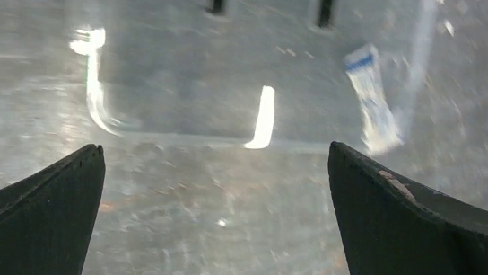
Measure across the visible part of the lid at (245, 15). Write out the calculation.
Real size ≈ 25.2 cm
Edges: (71, 7), (434, 24)
Size in pixels = √((434 − 71)² + (24 − 7)²) = 363 px
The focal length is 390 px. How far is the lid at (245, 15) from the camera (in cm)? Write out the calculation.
Depth = focal length × real size / size in pixels = 390 × 25.2 / 363 = 27.1 cm
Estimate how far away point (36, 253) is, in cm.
9.4
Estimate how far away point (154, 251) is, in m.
0.279
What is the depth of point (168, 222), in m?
0.276
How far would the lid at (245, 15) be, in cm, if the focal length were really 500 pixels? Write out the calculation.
Depth = focal length × real size / size in pixels = 500 × 25.2 / 363 = 34.7 cm
